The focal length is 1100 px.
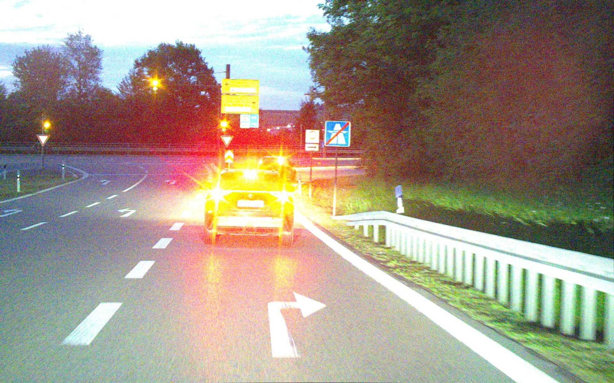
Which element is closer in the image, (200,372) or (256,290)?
(200,372)

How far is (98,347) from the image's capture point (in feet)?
31.2

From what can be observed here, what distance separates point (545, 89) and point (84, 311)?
11.7m

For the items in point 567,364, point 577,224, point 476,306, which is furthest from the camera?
point 577,224

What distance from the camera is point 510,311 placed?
42.8 ft

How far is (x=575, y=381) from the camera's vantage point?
819cm

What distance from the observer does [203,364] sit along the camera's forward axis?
8.70m

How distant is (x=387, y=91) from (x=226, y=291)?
34.9 meters

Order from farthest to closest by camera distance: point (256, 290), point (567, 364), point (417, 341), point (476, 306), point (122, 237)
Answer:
point (122, 237) → point (256, 290) → point (476, 306) → point (417, 341) → point (567, 364)

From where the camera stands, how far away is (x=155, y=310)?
1228 cm

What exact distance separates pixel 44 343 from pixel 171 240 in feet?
45.4

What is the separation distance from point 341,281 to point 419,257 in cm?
541

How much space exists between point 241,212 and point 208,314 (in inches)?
380

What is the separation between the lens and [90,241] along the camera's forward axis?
23206 millimetres

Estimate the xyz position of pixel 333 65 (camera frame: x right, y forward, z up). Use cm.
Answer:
(113, 4321, 478)

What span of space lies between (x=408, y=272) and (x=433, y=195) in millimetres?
15381

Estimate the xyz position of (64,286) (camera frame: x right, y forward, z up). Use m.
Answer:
(-3.21, 14.64, -1.31)

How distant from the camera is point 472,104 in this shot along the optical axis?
91.8 feet

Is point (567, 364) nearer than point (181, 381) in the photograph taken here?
No

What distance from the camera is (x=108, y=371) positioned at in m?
8.42

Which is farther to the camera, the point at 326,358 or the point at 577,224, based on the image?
the point at 577,224

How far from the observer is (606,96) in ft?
55.1

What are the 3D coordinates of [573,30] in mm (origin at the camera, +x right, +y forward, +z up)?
(4278, 17457, 2499)
